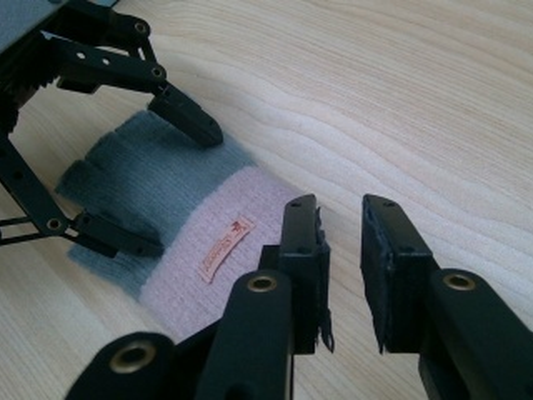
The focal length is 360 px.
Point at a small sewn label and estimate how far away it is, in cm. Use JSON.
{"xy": [242, 225], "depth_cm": 16.2}
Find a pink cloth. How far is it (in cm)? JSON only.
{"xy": [185, 300], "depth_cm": 15.6}
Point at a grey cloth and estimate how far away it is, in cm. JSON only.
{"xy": [144, 177], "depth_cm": 20.5}
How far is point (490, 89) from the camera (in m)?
0.21
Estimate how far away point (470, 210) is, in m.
0.19
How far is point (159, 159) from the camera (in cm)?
20.9
